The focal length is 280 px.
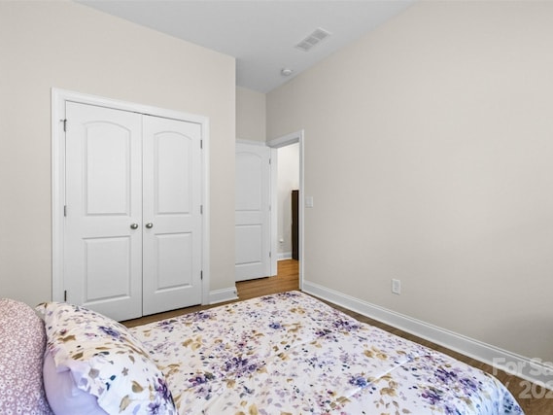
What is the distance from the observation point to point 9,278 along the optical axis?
224cm

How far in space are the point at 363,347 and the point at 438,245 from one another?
1465mm

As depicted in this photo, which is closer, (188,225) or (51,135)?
(51,135)

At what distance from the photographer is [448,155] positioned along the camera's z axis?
220 cm

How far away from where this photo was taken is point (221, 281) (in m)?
3.28

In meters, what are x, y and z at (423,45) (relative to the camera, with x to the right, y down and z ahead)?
(1.26, -1.39, 2.37)

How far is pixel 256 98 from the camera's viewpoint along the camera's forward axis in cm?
424

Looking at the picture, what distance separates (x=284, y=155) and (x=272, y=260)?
250 cm

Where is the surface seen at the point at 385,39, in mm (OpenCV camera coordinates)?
(1050, -1620, 2673)

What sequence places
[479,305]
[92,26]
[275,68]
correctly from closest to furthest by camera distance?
[479,305] < [92,26] < [275,68]

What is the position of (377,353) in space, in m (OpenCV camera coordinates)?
(0.42, 0.60, 1.15)

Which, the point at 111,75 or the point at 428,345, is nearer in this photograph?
the point at 428,345

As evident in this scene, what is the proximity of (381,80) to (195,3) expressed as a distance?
1.83 metres

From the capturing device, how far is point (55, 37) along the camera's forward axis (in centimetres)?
240

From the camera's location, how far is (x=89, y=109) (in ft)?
8.37

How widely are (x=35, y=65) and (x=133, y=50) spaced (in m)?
0.81

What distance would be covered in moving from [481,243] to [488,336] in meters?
0.67

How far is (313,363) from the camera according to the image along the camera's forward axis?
1.09 m

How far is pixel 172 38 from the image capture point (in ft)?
9.63

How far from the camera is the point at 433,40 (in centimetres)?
230

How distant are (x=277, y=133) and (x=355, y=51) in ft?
4.93

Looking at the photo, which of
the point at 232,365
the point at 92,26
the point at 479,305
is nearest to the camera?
the point at 232,365
